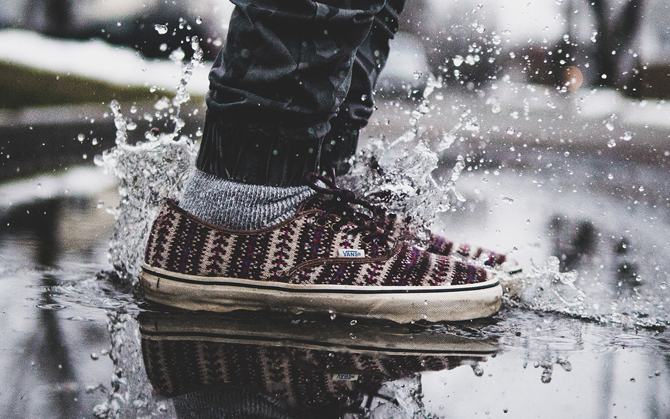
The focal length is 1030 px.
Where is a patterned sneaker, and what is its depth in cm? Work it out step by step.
Position in the image: (309, 267)
Edges: (146, 251), (500, 286)
Apparent size = √((500 − 146)² + (286 − 251)²) = 356 px
Real size ≈ 28.6 cm
Depth = focal length × real size / apparent size = 1030 × 28.6 / 356 = 82.7 cm
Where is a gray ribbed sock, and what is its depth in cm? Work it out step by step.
Position in the image: (240, 202)
Edges: (182, 198), (311, 194)
Apparent size = √((311 − 182)² + (198 − 194)²) = 129 px
Real size ≈ 10.4 cm
Depth = focal length × real size / apparent size = 1030 × 10.4 / 129 = 83.0 cm
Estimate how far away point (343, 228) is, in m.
0.843
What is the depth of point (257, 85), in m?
0.785
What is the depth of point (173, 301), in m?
0.826
